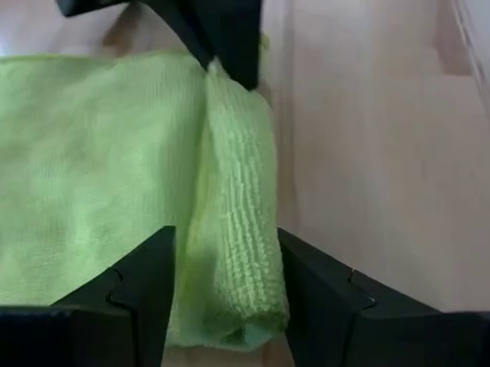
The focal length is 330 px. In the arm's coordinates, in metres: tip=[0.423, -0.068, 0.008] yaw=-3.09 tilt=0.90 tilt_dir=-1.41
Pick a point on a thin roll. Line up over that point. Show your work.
Thin roll: at (238, 245)
Where the gripper would land: (228, 243)
Offset right in the image ≈ 0.004 m
Offset up in the image ≈ -0.005 m
Image right, in the arm's axes = (cos(yaw), sin(yaw)) = (cos(-3.09), sin(-3.09)) = (-0.999, -0.052)
Image up, in the arm's axes = (-sin(yaw), cos(yaw)) = (0.052, -0.999)
Move = offset right × image right + offset up × image up = 0.004 × (-0.999, -0.052) + (-0.005) × (0.052, -0.999) = (-0.004, 0.005) m
New position = tip + move = (0.423, -0.068) + (-0.004, 0.005) = (0.419, -0.063) m
Distance to move = √((-0.004)² + 0.005²) = 0.006 m
Lined up to begin with (within 0.02 m)? 0.006 < 0.02, so yes
